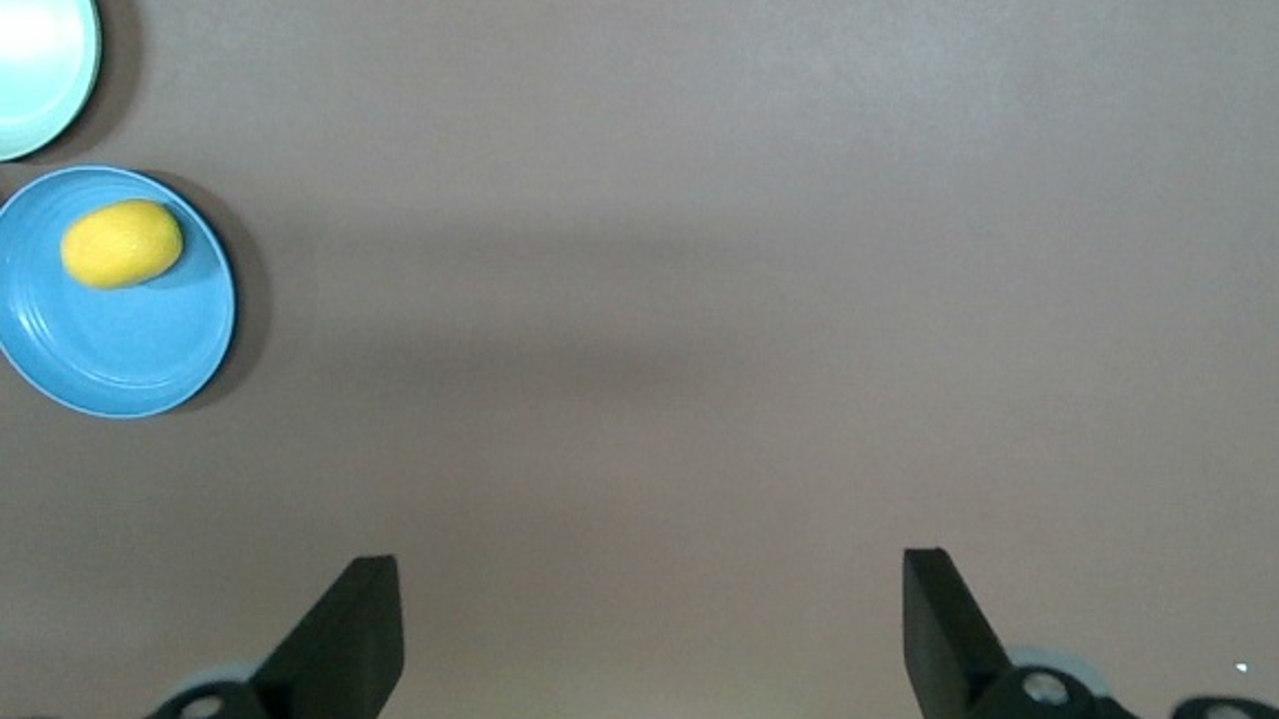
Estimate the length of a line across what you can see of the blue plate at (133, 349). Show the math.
Physical size ≈ 19.8 cm
Edge pixels: (119, 168), (119, 417)
Size in pixels = 417 − 168 = 249 px
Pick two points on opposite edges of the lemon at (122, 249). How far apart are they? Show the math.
Physical size ≈ 5.9 cm
Edge pixels: (108, 205), (134, 283)
Size in pixels = √((134 − 108)² + (283 − 205)²) = 82 px
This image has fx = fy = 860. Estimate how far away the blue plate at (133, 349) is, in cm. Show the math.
Distance from the camera = focal length × physical size / size in pixels = 860 × 19.8 / 249 = 68.4 cm
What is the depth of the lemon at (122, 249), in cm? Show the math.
Distance from the camera = focal length × physical size / size in pixels = 860 × 5.9 / 82 = 61.9 cm
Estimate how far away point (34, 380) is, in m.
0.666
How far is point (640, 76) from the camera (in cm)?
62.4
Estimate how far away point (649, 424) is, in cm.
67.0
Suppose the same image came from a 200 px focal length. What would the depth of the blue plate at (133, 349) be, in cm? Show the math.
Distance from the camera = focal length × physical size / size in pixels = 200 × 19.8 / 249 = 15.9 cm
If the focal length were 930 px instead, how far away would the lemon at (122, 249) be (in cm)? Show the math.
Distance from the camera = focal length × physical size / size in pixels = 930 × 5.9 / 82 = 66.9 cm
